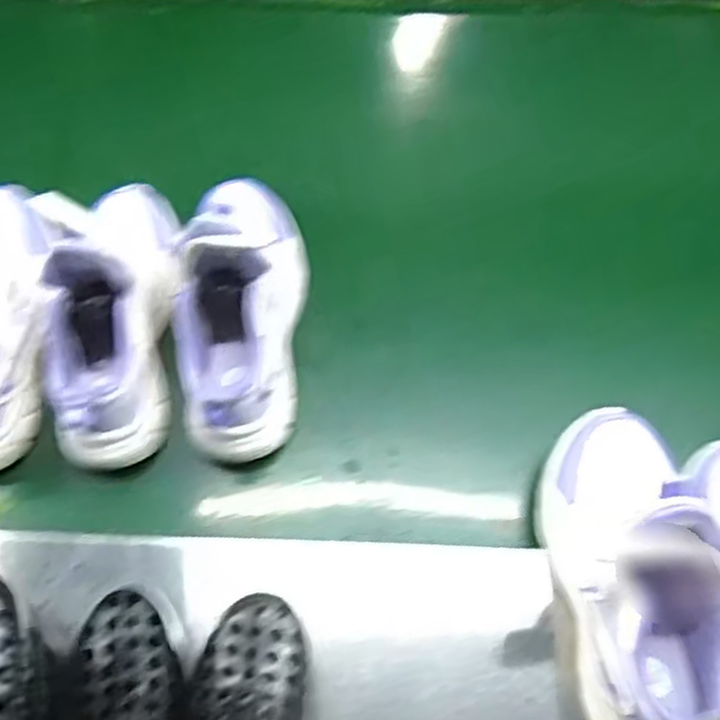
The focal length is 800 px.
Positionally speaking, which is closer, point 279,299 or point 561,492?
point 561,492

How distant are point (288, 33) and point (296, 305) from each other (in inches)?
13.10

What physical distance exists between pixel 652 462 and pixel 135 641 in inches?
14.91

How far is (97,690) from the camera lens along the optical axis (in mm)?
489

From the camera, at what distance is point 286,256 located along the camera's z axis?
2.290ft

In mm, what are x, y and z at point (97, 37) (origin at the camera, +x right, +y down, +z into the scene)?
(-262, -319, 798)

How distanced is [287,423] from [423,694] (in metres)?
0.232

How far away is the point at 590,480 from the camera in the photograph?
58.0 centimetres

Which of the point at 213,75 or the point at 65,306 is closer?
the point at 65,306

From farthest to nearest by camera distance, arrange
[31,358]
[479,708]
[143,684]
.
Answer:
[31,358]
[479,708]
[143,684]

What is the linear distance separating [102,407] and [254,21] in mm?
467

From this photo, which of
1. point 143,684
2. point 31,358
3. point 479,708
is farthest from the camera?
point 31,358

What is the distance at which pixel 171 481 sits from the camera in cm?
69.6

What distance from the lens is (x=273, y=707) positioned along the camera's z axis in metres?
0.469

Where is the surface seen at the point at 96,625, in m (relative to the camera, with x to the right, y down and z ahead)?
(-0.176, 0.177, 0.516)

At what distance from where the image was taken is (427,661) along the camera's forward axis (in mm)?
551

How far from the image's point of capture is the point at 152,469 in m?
0.689

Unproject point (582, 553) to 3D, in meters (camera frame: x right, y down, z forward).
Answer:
(0.158, 0.138, 0.571)

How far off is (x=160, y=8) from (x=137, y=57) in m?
0.055

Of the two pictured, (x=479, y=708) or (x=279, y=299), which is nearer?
(x=479, y=708)

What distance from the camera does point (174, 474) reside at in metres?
0.695

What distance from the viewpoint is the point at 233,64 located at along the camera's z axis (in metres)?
0.848

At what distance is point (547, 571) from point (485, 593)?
51mm
